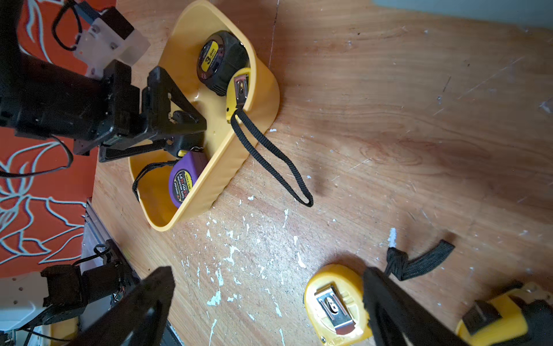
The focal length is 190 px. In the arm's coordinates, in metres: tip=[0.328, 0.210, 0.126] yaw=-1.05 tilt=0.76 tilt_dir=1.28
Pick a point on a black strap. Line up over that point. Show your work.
Black strap: at (239, 112)
Spot straight below the gripper: (334, 230)
Offset right in the picture: about -0.063 m
Offset up in the picture: about 0.101 m
Picture right, in the arm's axes = (cos(yaw), sin(yaw)) = (cos(-1.05), sin(-1.05)) = (0.498, -0.867)
Picture up, in the arm's axes = (-sin(yaw), cos(yaw)) = (0.867, 0.498)
Move = offset right * picture right + offset up * picture up = -0.063 * (0.498, -0.867) + 0.101 * (0.867, 0.498) = (0.056, 0.105) m
Goal = tip + move = (0.328, 0.210) + (0.056, 0.105) = (0.384, 0.315) m
Length of the move = sqrt(0.056^2 + 0.105^2) = 0.119 m
Lined up to begin with (within 0.02 m)? 0.119 >= 0.02, so no
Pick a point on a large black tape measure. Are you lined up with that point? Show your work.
Large black tape measure: at (223, 55)
Spot straight below the gripper: (334, 230)
Offset right in the picture: about -0.115 m
Offset up in the picture: about 0.180 m
Picture right, in the arm's axes = (cos(yaw), sin(yaw)) = (cos(-1.05), sin(-1.05)) = (0.498, -0.867)
Picture up, in the arm's axes = (-sin(yaw), cos(yaw)) = (0.867, 0.498)
Move = offset right * picture right + offset up * picture up = -0.115 * (0.498, -0.867) + 0.180 * (0.867, 0.498) = (0.099, 0.189) m
Goal = tip + move = (0.328, 0.210) + (0.099, 0.189) = (0.427, 0.399) m
Length of the move = sqrt(0.099^2 + 0.189^2) = 0.213 m
Lined up (within 0.02 m)? 0.213 >= 0.02, so no
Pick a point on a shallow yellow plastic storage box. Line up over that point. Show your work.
Shallow yellow plastic storage box: at (202, 19)
Spot straight below the gripper: (334, 230)
Offset right in the picture: about -0.133 m
Offset up in the picture: about 0.220 m
Picture right, in the arm's axes = (cos(yaw), sin(yaw)) = (cos(-1.05), sin(-1.05)) = (0.498, -0.867)
Picture up, in the arm's axes = (-sin(yaw), cos(yaw)) = (0.867, 0.498)
Move = offset right * picture right + offset up * picture up = -0.133 * (0.498, -0.867) + 0.220 * (0.867, 0.498) = (0.125, 0.225) m
Goal = tip + move = (0.328, 0.210) + (0.125, 0.225) = (0.453, 0.435) m
Length of the move = sqrt(0.125^2 + 0.225^2) = 0.257 m
Lined up to begin with (within 0.02 m)? 0.257 >= 0.02, so no
